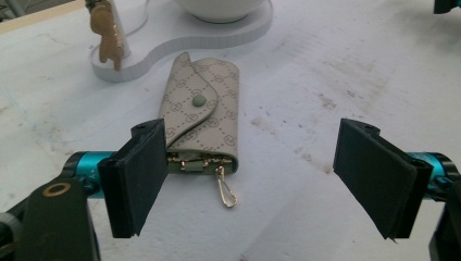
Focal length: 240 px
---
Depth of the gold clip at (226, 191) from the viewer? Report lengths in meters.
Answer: 0.165
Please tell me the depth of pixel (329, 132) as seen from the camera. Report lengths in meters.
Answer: 0.201
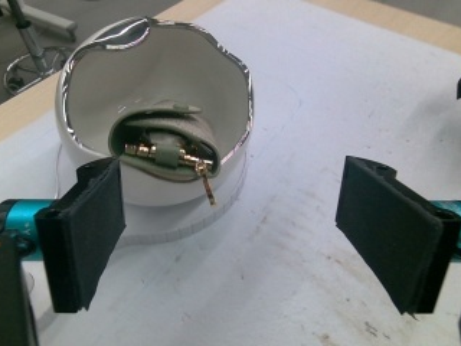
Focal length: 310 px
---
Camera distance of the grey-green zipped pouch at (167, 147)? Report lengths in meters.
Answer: 0.167
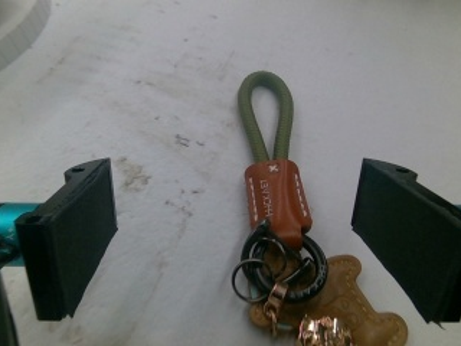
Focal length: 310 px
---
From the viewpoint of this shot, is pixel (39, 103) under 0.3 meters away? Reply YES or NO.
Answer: YES.
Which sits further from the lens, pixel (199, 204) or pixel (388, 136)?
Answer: pixel (388, 136)
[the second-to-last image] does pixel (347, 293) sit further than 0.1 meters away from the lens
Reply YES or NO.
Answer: YES.
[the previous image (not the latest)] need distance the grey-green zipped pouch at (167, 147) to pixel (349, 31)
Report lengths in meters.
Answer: 0.378
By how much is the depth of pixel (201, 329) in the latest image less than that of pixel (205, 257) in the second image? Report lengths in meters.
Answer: 0.116
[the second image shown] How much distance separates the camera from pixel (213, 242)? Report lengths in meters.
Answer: 0.237
